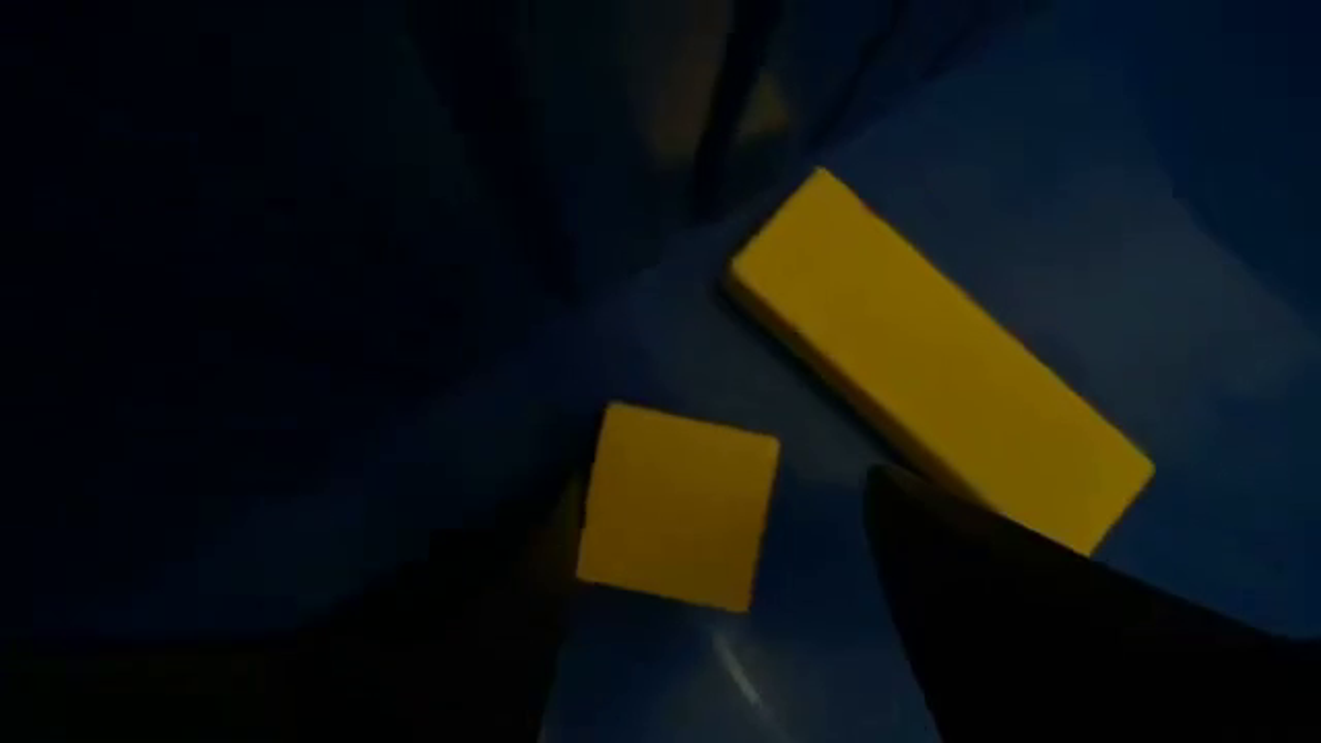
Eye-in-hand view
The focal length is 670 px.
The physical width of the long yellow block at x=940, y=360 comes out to 3.1 centimetres.
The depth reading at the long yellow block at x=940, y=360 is 12.6 centimetres.
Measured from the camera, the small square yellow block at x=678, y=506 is 10.9 centimetres away.
